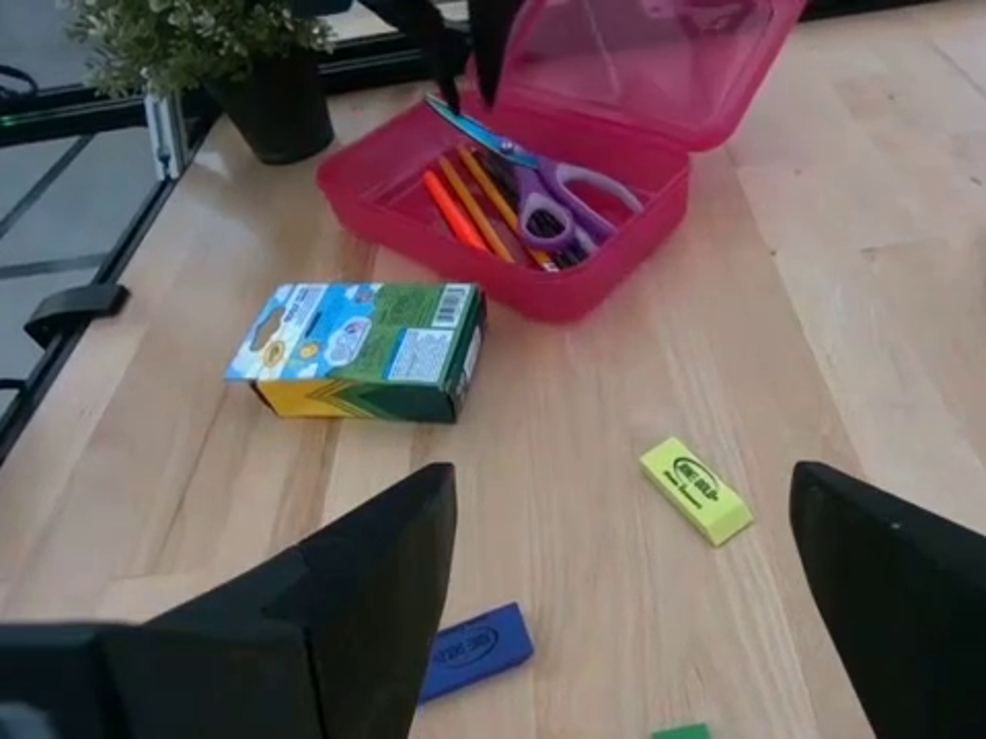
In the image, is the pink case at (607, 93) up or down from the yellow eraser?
up
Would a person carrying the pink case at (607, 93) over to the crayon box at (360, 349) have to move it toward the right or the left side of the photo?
left
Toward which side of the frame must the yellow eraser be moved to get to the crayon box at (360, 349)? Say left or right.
left
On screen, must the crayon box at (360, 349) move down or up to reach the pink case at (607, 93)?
up
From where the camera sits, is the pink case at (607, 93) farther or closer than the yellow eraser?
farther
